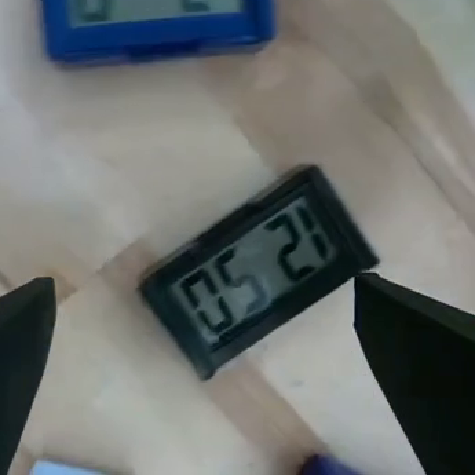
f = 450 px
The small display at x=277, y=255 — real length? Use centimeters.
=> Around 6.2 centimeters, longest side.
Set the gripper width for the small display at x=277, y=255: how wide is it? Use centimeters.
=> The small display at x=277, y=255: about 3.5 centimeters.
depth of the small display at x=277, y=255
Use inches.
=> About 5.1 inches.
